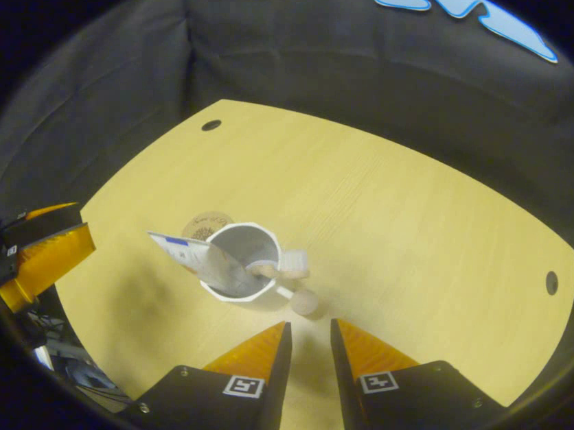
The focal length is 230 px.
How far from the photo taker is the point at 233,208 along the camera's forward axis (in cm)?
32.6

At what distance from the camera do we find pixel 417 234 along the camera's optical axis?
263 mm

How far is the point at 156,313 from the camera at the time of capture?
0.773ft

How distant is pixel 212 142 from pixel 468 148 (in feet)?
1.783

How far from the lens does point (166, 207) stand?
35.0cm

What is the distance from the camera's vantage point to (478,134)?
298 mm

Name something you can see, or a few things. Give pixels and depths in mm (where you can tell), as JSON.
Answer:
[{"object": "toothpaste tube", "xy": [198, 257]}, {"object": "toothbrush", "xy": [283, 269]}, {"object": "coaster", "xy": [202, 223], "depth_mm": 314}, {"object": "desktop", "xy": [390, 203], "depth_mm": 301}, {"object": "white cup", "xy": [242, 260]}]

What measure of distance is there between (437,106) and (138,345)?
2.230 feet

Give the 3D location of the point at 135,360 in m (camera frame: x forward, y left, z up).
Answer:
(0.188, 0.215, -0.213)

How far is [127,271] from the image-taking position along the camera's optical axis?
283mm

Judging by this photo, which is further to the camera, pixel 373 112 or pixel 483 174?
pixel 373 112

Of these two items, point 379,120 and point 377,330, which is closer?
point 377,330

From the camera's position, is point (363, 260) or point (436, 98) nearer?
point (363, 260)

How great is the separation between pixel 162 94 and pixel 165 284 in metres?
0.875

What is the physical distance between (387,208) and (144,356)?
1.357 ft

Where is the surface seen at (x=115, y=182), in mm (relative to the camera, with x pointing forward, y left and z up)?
(445, 434, 107)

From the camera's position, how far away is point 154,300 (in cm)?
24.8

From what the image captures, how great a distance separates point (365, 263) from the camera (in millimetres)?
252
